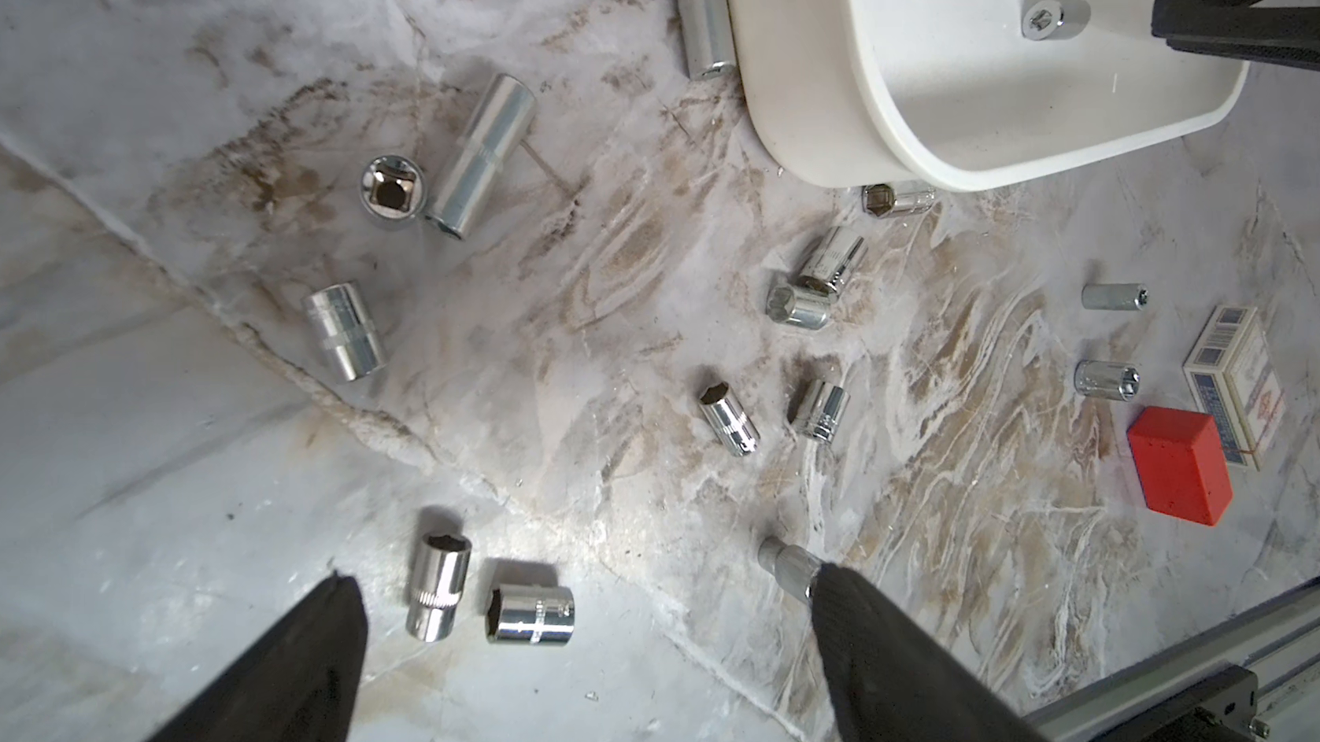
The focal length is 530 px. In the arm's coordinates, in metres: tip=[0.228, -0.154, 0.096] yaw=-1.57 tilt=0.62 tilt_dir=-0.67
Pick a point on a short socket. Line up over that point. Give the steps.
Short socket: pixel (528, 616)
Where the gripper would land: (484, 464)
Gap right in the image ≈ 0.011 m
Gap up in the image ≈ -0.041 m
Image right, in the arm's axes = (cos(yaw), sin(yaw)) = (cos(-1.57), sin(-1.57)) = (0.001, -1.000)
Image up, in the arm's axes = (-sin(yaw), cos(yaw)) = (1.000, 0.001)
Move = gap right · image right + gap up · image up = 0.011 · (0.001, -1.000) + (-0.041) · (1.000, 0.001) = (-0.041, -0.011) m
Target = tip + move = (0.228, -0.154) + (-0.041, -0.011) = (0.187, -0.165) m
Distance to move = √((-0.041)² + (-0.011)²) = 0.042 m
Lined up before the move (within 0.02 m)? 0.042 ≥ 0.02, so no
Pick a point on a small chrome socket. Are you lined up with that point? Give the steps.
Small chrome socket: pixel (727, 419)
Where the gripper would land: (484, 464)
Gap right in the image ≈ 0.087 m
Gap up in the image ≈ 0.009 m
Image right, in the arm's axes = (cos(yaw), sin(yaw)) = (cos(-1.57), sin(-1.57)) = (0.001, -1.000)
Image up, in the arm's axes = (-sin(yaw), cos(yaw)) = (1.000, 0.001)
Move = gap right · image right + gap up · image up = 0.087 · (0.001, -1.000) + 0.009 · (1.000, 0.001) = (0.009, -0.087) m
Target = tip + move = (0.228, -0.154) + (0.009, -0.087) = (0.237, -0.241) m
Distance to move = √(0.009² + (-0.087)²) = 0.087 m
Lined up (within 0.02 m)? 0.087 ≥ 0.02, so no
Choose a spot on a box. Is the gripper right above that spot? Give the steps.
Box: pixel (1173, 439)
Where the gripper would land: (484, 464)
Gap right in the image ≈ 0.395 m
Gap up in the image ≈ -0.025 m (as if seen from straight overhead; perspective puts the point's pixel above the landing spot)
Image right, in the arm's axes = (cos(yaw), sin(yaw)) = (cos(-1.57), sin(-1.57)) = (0.001, -1.000)
Image up, in the arm's axes = (-sin(yaw), cos(yaw)) = (1.000, 0.001)
Move = gap right · image right + gap up · image up = 0.395 · (0.001, -1.000) + (-0.025) · (1.000, 0.001) = (-0.025, -0.395) m
Target = tip + move = (0.228, -0.154) + (-0.025, -0.395) = (0.203, -0.549) m
Distance to move = √((-0.025)² + (-0.395)²) = 0.396 m
Lined up (within 0.02 m)? 0.396 ≥ 0.02, so no
